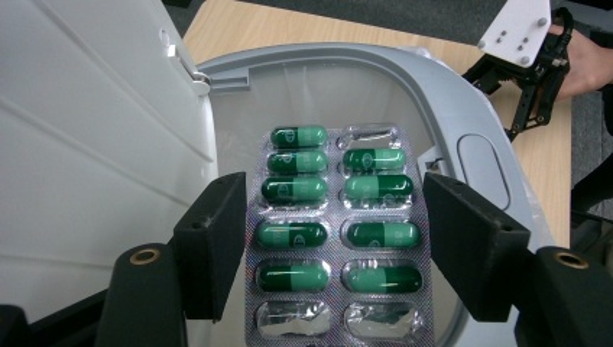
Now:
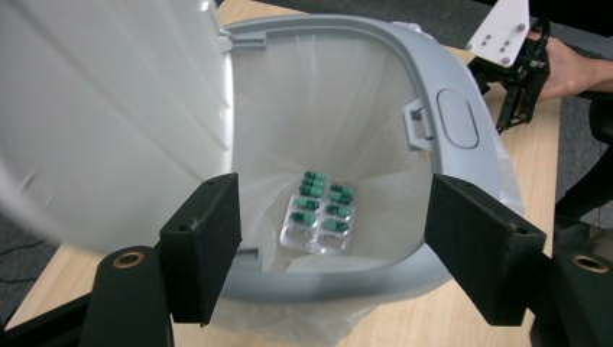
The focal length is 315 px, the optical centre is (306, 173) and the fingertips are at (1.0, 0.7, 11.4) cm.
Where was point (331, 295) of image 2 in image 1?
out of view
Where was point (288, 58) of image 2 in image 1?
[277, 93]
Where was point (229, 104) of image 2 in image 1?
[211, 158]
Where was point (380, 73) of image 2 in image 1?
[385, 103]
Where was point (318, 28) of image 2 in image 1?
[309, 59]
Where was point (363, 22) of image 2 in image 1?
[363, 51]
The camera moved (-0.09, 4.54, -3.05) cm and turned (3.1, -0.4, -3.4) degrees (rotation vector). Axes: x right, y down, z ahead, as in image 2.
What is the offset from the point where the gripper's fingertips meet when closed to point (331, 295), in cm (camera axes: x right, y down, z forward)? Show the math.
In image 1: out of view, so can't triangulate
Depth ≈ 15.0 cm
Right of the camera = (x - centre x) * depth / focal length = (331 - 306) * 15.0 / 315 = 1.2 cm
Down from the camera = (y - centre y) * depth / focal length = (295 - 173) * 15.0 / 315 = 5.8 cm
From the fingertips = (right, down, depth) - fingertips = (1.2, 5.8, 15.0) - (1.0, 0.7, 11.4) = (0.2, 5.1, 3.6) cm
Between the fingers? no
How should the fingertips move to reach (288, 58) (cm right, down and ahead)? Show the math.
In image 1: (277, 93)
Lens distortion: small
Corrected for the turn = (277, 93) rotated by (-3.1, 0.4, 3.4) degrees = (284, 109)
Parallax in y = 109 - 58 = 51 px
Pixels from centre = 109 - 173 = -64 px
Depth = (focal length * move down - pixels from centre * move ahead) / parallax = (315 * 4.54 - (-64) * (-3.05)) / 51 = (1430.1 - 195.2) / 51 = 1234.9 / 51 = 24.2 cm
Right of the camera = (x - centre x) * depth / focal length = (288 - 306) * 24.2 / 315 = -1.4 cm
Down from the camera = (y - centre y) * depth / focal length = (58 - 173) * 24.2 / 315 = -8.8 cm
From the fingertips = (right, down, depth) - fingertips = (-1.4, -8.8, 24.2) - (1.0, 0.7, 11.4) = (-2.4, -9.5, 12.8) cm
Between the fingers? no
